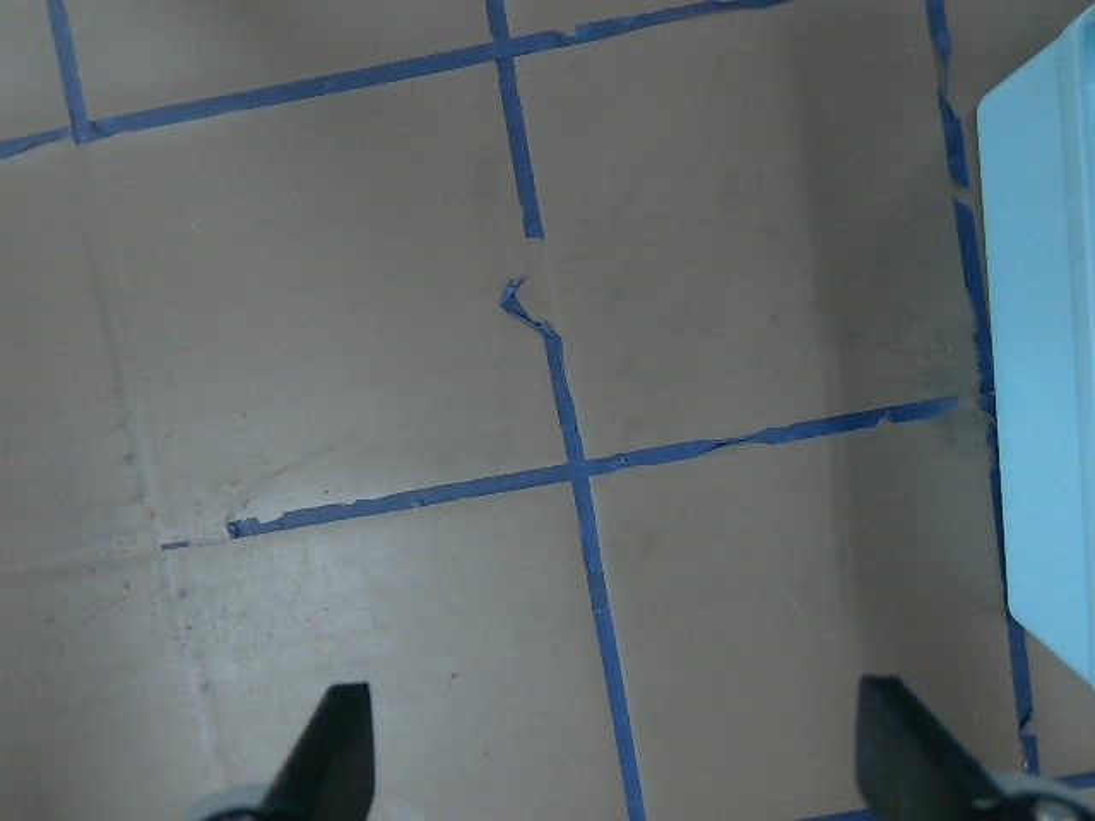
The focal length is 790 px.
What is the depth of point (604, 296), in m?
0.45
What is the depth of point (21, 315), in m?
0.46
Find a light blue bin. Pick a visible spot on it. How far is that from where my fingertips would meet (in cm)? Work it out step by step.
Where the fingertips would meet: at (611, 702), depth: about 16.0 cm
Light blue bin: at (1035, 120), depth: about 38.6 cm
Forward = object depth - fingertip depth = 38.6 - 16.0 = 22.6 cm
Right of the fingertips: about 22.4 cm
Down from the fingertips: about -20.0 cm
Total distance = sqrt(forward^2 + right^2 + down^2) = sqrt(22.6^2 + 22.4^2 + (-20.0)^2) = 37.6 cm
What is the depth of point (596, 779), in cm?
48.1
